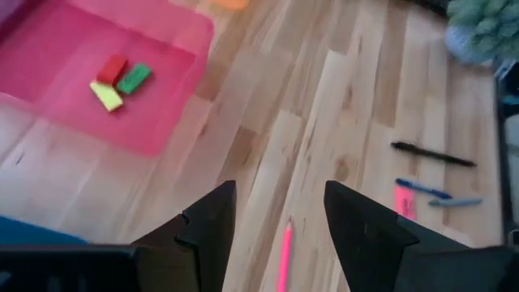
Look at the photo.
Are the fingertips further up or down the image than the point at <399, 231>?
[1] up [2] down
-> 1
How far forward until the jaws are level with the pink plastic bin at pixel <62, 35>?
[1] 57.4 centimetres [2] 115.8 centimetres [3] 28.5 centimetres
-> 3
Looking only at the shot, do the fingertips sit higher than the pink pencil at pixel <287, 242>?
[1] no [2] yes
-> 2
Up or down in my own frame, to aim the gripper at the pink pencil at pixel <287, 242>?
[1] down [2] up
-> 1
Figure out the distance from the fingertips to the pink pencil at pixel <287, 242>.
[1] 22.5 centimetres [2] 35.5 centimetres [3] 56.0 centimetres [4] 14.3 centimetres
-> 1
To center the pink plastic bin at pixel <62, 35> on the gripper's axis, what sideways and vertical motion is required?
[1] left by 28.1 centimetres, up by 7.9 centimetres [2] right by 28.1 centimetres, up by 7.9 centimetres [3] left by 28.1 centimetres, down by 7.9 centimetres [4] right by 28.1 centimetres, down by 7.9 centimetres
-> 1
